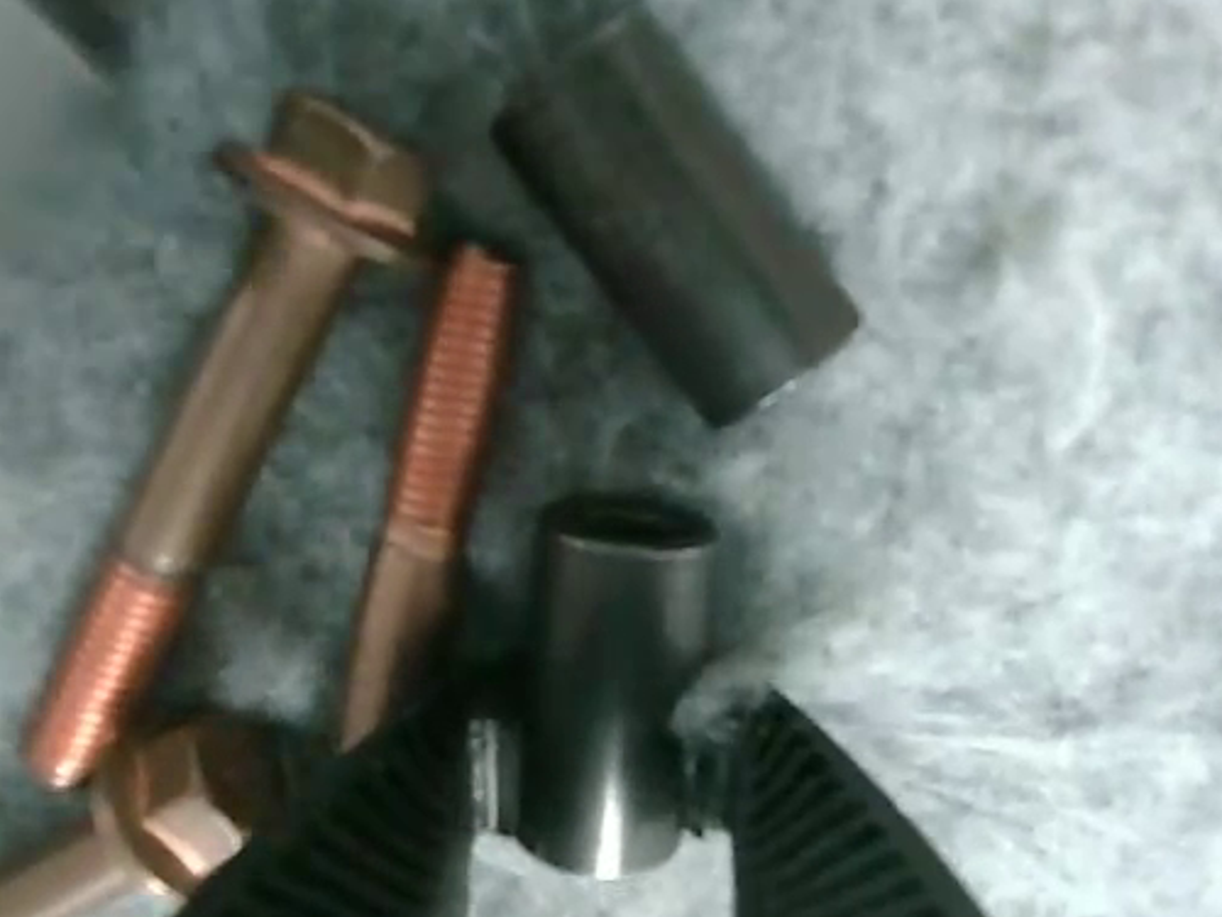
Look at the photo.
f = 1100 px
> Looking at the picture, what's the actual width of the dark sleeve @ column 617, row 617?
Just about 1.7 centimeters.
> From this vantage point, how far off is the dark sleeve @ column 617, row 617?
The depth is 10.3 centimeters.
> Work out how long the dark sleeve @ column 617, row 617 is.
3.8 centimeters end to end.
